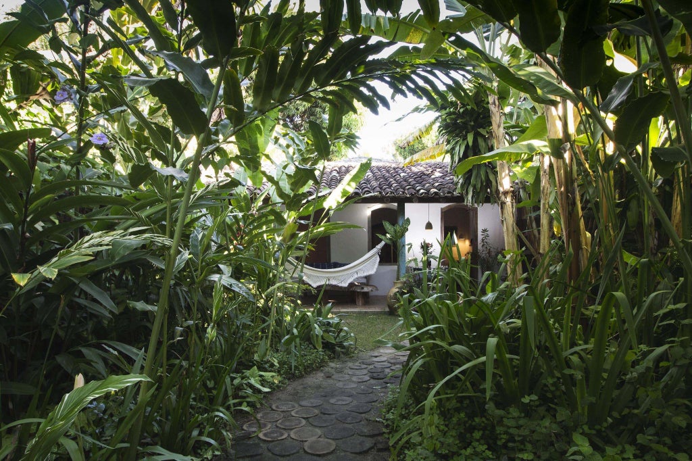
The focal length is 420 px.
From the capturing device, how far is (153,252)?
142 cm

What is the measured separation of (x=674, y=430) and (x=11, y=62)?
2250 millimetres

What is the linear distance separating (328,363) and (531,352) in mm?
1936

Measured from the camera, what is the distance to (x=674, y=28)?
4.32 ft

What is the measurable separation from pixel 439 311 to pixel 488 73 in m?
1.00

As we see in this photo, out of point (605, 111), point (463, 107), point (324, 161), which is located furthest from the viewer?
point (463, 107)

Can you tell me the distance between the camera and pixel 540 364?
1389mm

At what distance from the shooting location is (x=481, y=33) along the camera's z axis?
3135 millimetres

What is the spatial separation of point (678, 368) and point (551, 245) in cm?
75

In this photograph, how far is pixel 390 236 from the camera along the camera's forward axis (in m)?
6.24

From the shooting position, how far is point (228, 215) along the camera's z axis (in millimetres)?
2314

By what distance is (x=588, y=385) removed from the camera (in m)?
1.23

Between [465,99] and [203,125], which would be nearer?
[203,125]

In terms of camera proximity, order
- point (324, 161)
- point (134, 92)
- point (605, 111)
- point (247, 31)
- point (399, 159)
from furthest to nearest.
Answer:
point (399, 159) → point (324, 161) → point (134, 92) → point (247, 31) → point (605, 111)

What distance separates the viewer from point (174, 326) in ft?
5.80

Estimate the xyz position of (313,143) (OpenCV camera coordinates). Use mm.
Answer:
(-210, -555, 2693)

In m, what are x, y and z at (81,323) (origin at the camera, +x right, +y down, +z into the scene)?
(-0.88, 0.31, 1.40)

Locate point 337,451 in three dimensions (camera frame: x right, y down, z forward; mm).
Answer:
(-33, 862, 1645)

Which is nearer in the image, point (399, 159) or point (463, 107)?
point (463, 107)

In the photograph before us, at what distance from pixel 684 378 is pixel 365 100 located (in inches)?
51.6

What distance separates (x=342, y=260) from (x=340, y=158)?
7.43 meters

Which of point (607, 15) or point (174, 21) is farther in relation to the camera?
point (174, 21)

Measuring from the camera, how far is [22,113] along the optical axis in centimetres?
252
